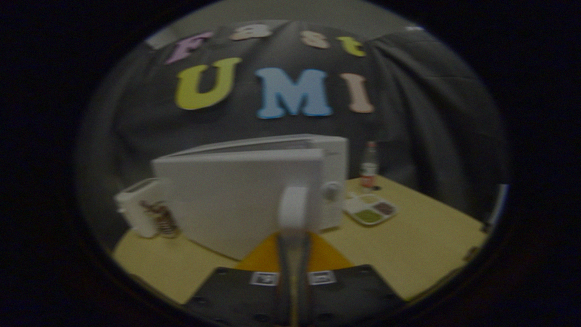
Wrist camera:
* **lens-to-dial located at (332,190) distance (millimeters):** 293
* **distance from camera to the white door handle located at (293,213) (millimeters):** 120
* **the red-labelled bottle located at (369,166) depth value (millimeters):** 503
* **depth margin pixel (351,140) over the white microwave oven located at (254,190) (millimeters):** 573
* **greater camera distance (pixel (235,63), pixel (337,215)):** pixel (235,63)
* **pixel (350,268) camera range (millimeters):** 65
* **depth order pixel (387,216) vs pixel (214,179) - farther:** pixel (387,216)
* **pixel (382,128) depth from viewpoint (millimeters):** 756
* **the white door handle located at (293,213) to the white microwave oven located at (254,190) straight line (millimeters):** 55
